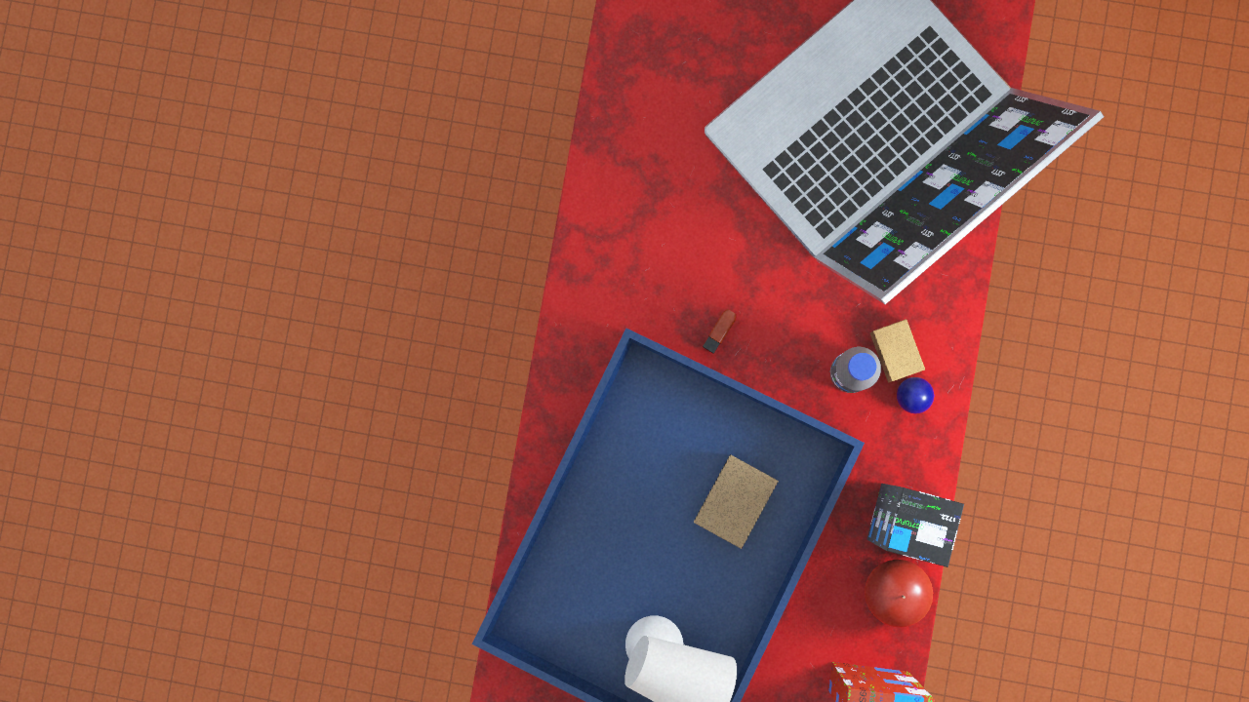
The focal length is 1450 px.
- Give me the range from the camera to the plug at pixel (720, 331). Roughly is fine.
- 1.7 meters, roughly.
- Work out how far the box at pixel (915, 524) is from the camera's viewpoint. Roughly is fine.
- It's 1.5 meters away.
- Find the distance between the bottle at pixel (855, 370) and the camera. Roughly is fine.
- About 1.6 meters from the camera.
